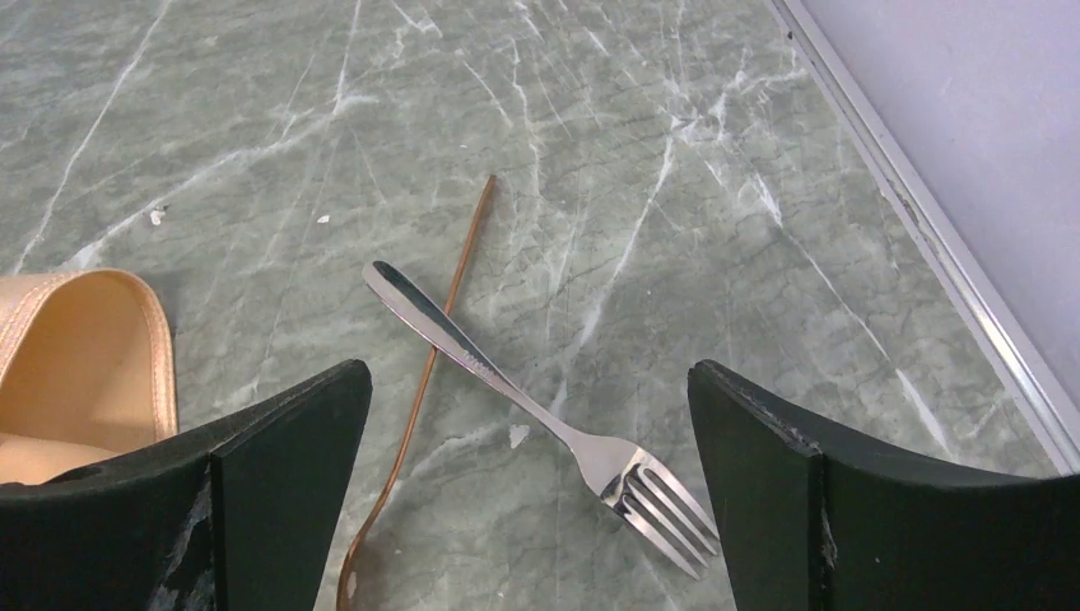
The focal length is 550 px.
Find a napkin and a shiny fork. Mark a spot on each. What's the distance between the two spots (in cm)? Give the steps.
Napkin: pixel (89, 344), depth ≈ 20.4 cm
Shiny fork: pixel (535, 407), depth ≈ 20.3 cm
Gap across the image ≈ 16.8 cm
Depth gap = 20.4 - 20.3 = 0.1 cm
Total distance = √(gap across the image² + depth gap²) = √(16.8² + 0.1²) = 16.8 cm
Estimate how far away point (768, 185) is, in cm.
26.7
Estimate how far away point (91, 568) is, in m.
0.059
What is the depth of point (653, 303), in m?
0.235
